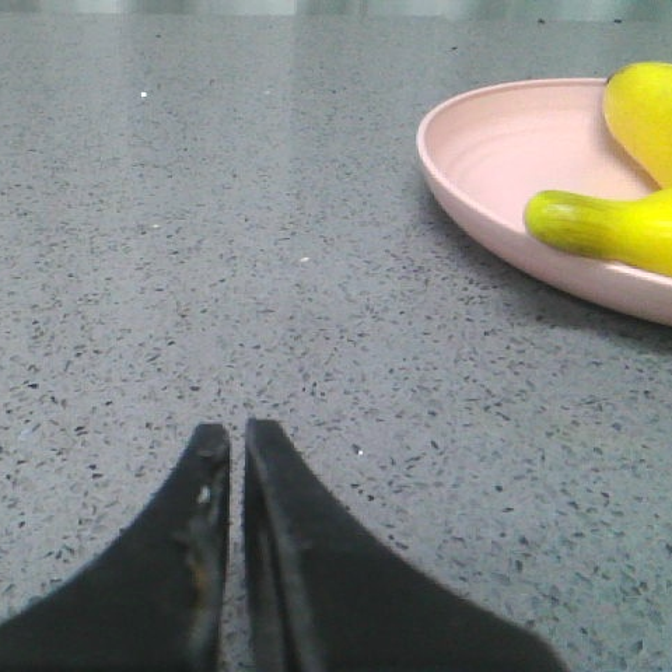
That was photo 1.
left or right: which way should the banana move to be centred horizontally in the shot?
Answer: Left
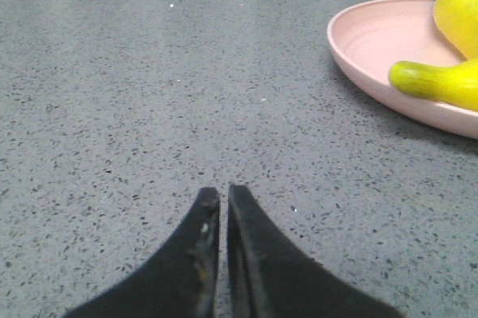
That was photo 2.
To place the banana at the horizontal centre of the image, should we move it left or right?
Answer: Left
